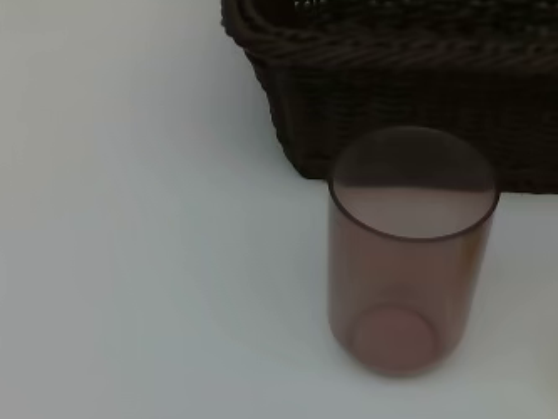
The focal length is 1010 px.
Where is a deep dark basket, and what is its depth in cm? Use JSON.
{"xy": [527, 94], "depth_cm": 46.9}
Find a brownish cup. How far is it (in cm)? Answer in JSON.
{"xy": [409, 252], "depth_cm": 38.2}
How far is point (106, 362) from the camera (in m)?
0.458
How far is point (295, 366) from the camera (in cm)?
46.0
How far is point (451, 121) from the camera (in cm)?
48.8
